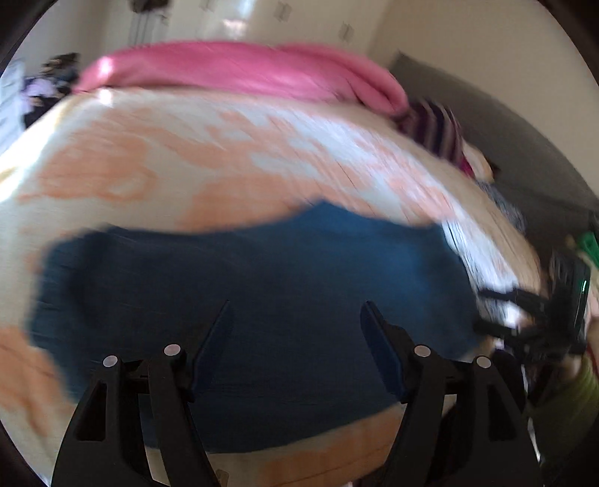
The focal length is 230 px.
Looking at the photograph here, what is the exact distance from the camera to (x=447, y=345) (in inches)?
7.87

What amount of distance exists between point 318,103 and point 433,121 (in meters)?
0.627

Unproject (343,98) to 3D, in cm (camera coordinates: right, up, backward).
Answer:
(23.7, 76.3, -99.3)

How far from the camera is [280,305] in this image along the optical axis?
0.173m

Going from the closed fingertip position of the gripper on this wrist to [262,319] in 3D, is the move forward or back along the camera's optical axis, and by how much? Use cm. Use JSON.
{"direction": "forward", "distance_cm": 2.9}

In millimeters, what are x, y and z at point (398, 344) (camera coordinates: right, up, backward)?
(38, -37, -76)

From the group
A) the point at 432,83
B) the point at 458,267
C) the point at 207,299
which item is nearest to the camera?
the point at 207,299

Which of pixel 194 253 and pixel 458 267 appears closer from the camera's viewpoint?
pixel 194 253

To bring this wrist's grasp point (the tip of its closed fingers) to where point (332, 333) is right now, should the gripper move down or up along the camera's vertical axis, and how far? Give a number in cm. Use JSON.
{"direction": "down", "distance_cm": 3.5}

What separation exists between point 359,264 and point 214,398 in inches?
7.22

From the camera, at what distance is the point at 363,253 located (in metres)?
0.245

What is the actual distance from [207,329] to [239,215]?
0.560 feet

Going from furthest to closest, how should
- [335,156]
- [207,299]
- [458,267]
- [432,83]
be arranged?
[432,83], [335,156], [458,267], [207,299]

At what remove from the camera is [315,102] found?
782 millimetres

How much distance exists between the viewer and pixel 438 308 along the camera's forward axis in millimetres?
230

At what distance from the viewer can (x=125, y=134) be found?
0.911 feet

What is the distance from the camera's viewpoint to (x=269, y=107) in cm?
54.1

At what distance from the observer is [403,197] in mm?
401

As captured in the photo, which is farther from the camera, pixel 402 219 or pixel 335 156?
pixel 335 156

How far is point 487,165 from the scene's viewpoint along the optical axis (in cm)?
97.4

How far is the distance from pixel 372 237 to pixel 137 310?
9.90 inches

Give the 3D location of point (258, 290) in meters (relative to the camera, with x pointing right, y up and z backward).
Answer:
(-0.030, -0.033, -0.173)

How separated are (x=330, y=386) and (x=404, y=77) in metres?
2.260

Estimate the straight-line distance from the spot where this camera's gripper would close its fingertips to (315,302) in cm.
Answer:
5.9

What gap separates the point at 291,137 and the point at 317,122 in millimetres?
184

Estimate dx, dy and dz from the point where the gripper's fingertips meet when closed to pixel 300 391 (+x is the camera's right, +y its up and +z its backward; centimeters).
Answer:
(0.2, -6.4, -0.5)

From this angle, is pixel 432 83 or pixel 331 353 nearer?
pixel 331 353
